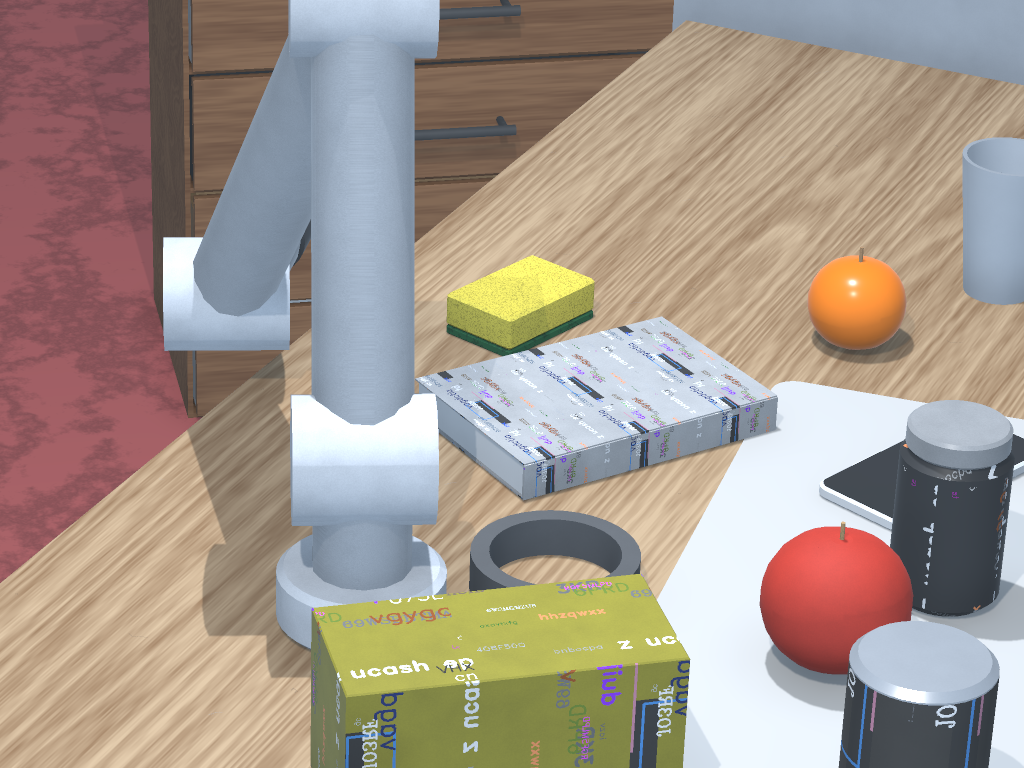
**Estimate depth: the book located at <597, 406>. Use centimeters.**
Approximately 200 cm

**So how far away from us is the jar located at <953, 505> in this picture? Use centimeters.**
Approximately 179 cm

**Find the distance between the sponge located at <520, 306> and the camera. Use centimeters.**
Approximately 211 cm

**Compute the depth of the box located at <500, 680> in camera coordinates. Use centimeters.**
Approximately 158 cm

